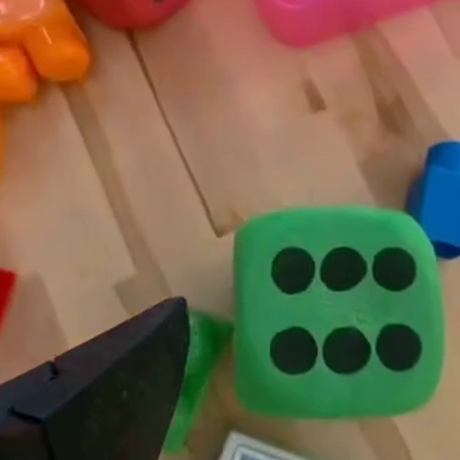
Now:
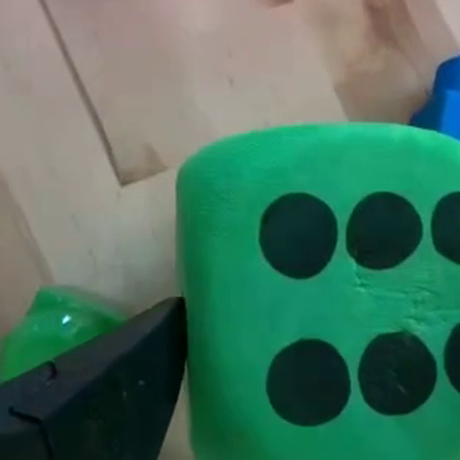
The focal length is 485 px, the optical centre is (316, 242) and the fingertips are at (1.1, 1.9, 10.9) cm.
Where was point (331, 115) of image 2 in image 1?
[355, 182]
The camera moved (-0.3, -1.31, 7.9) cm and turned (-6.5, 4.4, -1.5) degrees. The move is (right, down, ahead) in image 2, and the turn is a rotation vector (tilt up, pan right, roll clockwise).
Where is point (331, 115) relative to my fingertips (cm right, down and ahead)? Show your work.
In image 1: (355, 182)
Lens distortion: small, but the parallax is too slight for a reliable depth
Depth ≈ 18.5 cm
Right of the camera = (x − centre x) × depth ÷ focal length = (331 − 316) × 18.5 ÷ 485 = 0.6 cm
Down from the camera = (y − centre y) × depth ÷ focal length = (115 − 242) × 18.5 ÷ 485 = -4.8 cm
From the fingertips = (right, down, depth) − fingertips = (0.6, -4.8, 18.5) − (1.1, 1.9, 10.9) = (-0.5, -6.7, 7.6) cm
Between the fingers? no
